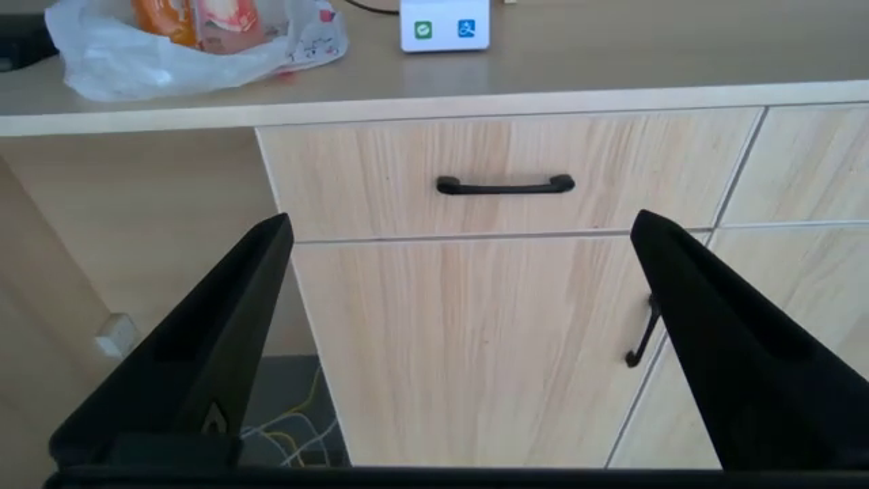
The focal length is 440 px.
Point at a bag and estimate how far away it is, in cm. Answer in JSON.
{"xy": [128, 65], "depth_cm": 29.2}
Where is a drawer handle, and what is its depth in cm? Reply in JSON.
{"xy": [562, 184], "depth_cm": 40.7}
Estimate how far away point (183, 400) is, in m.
0.07
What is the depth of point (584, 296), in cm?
53.2
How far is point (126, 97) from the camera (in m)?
0.32
